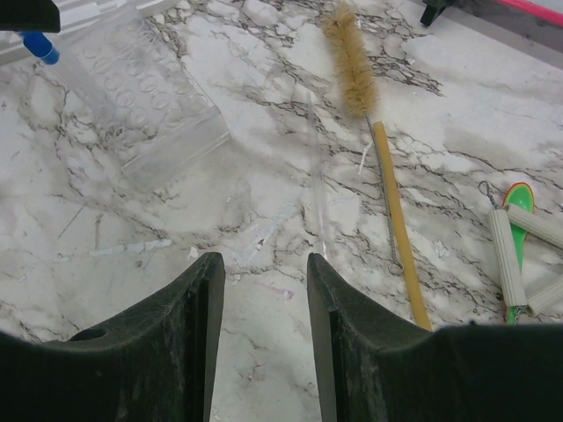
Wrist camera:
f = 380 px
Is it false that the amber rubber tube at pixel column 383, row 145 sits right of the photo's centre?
No.
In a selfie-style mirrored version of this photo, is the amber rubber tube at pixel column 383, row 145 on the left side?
Yes.
